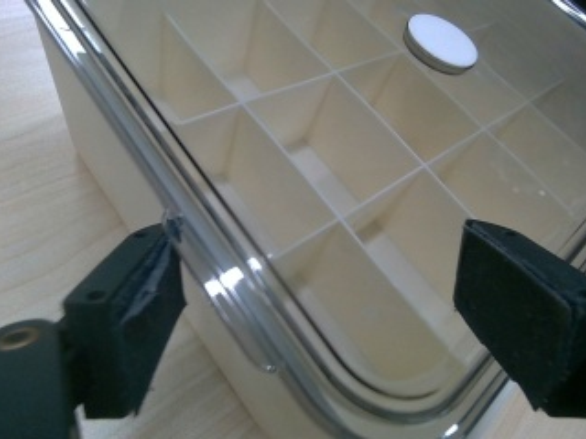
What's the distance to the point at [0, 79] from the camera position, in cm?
18.7cm

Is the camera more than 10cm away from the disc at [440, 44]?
yes

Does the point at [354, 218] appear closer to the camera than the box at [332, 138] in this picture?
yes

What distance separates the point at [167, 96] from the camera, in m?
0.204m

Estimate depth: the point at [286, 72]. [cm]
21.6cm

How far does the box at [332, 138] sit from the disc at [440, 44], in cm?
6.6cm

